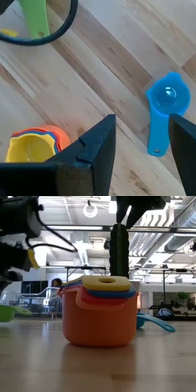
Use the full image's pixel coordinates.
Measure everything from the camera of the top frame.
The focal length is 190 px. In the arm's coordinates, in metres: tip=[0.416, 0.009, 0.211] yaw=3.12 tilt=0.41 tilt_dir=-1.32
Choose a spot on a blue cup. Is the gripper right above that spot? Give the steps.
Blue cup: at (168, 97)
Where the gripper would land: (147, 104)
Offset right in the image ≈ 0.033 m
Offset up in the image ≈ 0.012 m
Image right, in the arm's axes = (cos(yaw), sin(yaw)) = (cos(3.12), sin(3.12)) = (-1.000, 0.022)
Image up, in the arm's axes = (-sin(yaw), cos(yaw)) = (-0.022, -1.000)
Move = offset right × image right + offset up × image up = 0.033 × (-1.000, 0.022) + 0.012 × (-0.022, -1.000) = (-0.033, -0.011) m
Goal = tip + move = (0.416, 0.009) + (-0.033, -0.011) = (0.383, -0.002) m
Length of the move = √((-0.033)² + (-0.011)²) = 0.035 m
Lined up (within 0.02 m)? 0.035 ≥ 0.02, so no
